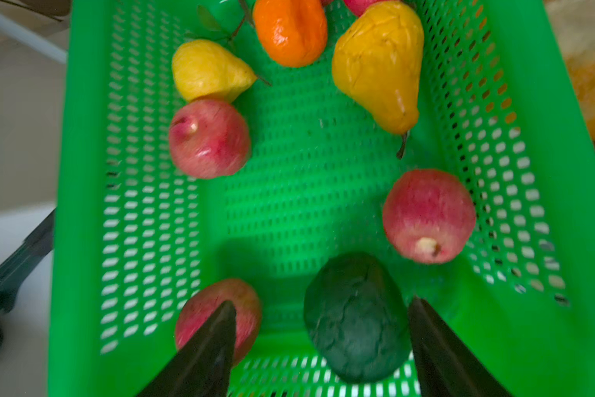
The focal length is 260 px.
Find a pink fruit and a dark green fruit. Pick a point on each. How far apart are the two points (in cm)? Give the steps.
Pink fruit: at (428, 207), depth ~ 15.2 cm
Dark green fruit: at (353, 304), depth ~ 14.0 cm
Gap in the image plane ~ 6.5 cm
Depth gap = 15.2 - 14.0 = 1.2 cm
Distance = sqrt(gap in the image plane**2 + depth gap**2) = sqrt(6.5**2 + 1.2**2) = 6.6 cm
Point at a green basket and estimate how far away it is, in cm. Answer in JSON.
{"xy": [537, 296], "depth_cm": 12.6}
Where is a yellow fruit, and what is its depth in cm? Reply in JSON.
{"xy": [211, 73], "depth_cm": 20.4}
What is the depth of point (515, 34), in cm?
12.5
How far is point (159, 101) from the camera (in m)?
0.208
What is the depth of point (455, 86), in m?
0.176
